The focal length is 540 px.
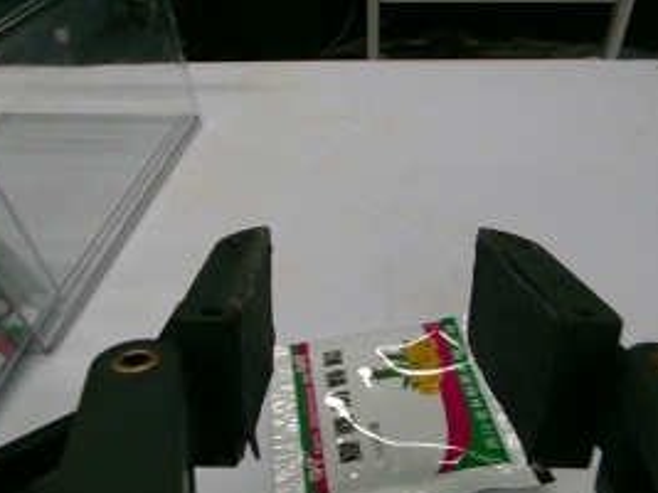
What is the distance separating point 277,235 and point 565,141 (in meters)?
0.174

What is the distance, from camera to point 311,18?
172.3cm

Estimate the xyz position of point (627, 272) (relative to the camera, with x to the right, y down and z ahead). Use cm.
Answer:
(12.8, 1.1, 22.9)

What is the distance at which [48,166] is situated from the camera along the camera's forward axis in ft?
0.700

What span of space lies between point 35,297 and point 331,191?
5.82 inches

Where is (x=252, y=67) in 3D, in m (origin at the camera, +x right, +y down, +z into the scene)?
(-0.058, -0.136, 0.409)

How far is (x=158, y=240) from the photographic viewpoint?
0.868 feet

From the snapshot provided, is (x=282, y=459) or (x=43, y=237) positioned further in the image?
(x=43, y=237)

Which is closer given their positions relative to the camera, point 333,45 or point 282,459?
point 282,459

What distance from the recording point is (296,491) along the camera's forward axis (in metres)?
0.169

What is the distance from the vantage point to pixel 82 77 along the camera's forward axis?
0.229m

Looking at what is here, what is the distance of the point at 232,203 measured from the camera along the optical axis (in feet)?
0.929

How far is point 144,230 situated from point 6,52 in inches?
4.15

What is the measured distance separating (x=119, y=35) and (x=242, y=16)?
67.34 inches

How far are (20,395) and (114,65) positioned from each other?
0.152m

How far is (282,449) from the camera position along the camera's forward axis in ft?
0.591

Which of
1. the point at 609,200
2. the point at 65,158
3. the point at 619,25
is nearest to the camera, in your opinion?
the point at 65,158

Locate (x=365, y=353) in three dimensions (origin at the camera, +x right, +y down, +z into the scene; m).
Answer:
(0.014, 0.041, 0.206)

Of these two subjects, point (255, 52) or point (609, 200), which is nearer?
point (609, 200)

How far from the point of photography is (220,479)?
0.174 meters

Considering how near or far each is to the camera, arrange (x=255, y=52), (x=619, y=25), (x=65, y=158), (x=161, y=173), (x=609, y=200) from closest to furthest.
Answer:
1. (x=65, y=158)
2. (x=609, y=200)
3. (x=161, y=173)
4. (x=619, y=25)
5. (x=255, y=52)

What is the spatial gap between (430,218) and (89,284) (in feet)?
0.530

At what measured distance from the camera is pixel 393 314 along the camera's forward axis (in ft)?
0.723
